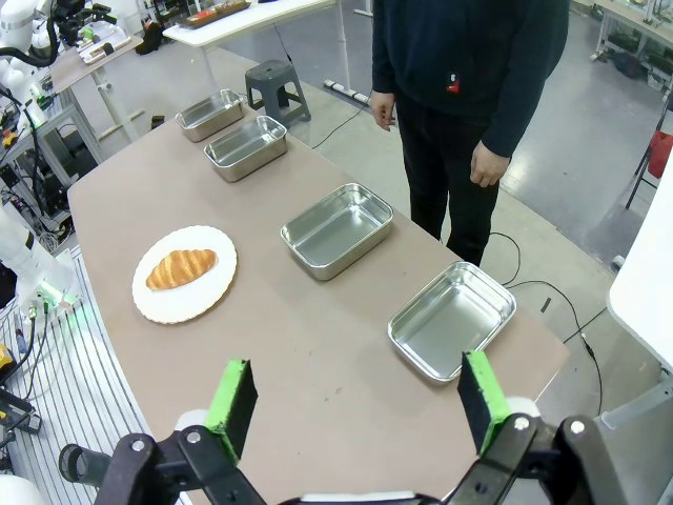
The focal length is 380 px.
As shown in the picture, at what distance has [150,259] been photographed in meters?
0.72

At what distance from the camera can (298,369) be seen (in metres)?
0.56

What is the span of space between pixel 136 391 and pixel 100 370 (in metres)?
0.28

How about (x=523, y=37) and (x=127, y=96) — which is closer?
(x=523, y=37)

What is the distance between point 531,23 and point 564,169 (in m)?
1.75

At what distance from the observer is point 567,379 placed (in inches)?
49.85

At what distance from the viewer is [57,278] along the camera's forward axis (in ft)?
2.70

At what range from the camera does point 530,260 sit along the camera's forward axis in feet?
5.33

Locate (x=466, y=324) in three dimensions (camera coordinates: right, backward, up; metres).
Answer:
(0.206, -0.579, -0.103)

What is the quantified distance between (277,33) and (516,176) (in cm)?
299.4

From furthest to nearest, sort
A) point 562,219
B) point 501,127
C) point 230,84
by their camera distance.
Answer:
point 230,84 → point 562,219 → point 501,127

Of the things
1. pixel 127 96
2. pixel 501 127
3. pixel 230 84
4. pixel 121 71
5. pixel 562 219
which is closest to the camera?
pixel 501 127

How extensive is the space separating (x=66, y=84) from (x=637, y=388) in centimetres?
299.2

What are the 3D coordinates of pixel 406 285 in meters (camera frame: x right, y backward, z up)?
(0.116, -0.630, -0.043)

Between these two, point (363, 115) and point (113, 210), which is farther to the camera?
point (363, 115)

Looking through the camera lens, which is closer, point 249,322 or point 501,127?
point 249,322

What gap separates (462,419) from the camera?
0.49 metres

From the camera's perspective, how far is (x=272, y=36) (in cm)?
356.0

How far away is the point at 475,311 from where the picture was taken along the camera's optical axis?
58.9cm

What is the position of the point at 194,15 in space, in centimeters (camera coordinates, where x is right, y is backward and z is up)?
(-76.4, -163.2, 130.2)

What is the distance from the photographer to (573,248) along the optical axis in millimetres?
1623

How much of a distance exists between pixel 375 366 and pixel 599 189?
6.648ft

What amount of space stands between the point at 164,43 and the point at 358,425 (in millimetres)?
5298
